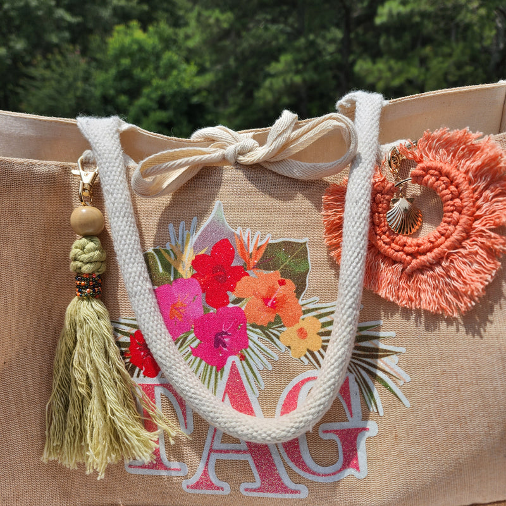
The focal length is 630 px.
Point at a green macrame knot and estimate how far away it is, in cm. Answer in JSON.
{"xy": [88, 256], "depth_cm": 36.7}
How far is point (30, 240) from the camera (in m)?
0.37
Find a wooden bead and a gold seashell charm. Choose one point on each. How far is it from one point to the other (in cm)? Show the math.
Wooden bead: pixel (86, 221), depth: about 37.0 cm
Gold seashell charm: pixel (403, 215), depth: about 36.1 cm
Difference across the image: about 18.3 cm
Depth difference = 37.0 - 36.1 = 0.9 cm
Distance = sqrt(difference across the image^2 + depth difference^2) = sqrt(18.3^2 + 0.9^2) = 18.3 cm
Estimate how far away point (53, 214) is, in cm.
37.8
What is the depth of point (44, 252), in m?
0.38
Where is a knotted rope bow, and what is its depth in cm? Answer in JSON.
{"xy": [245, 154], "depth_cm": 38.1}
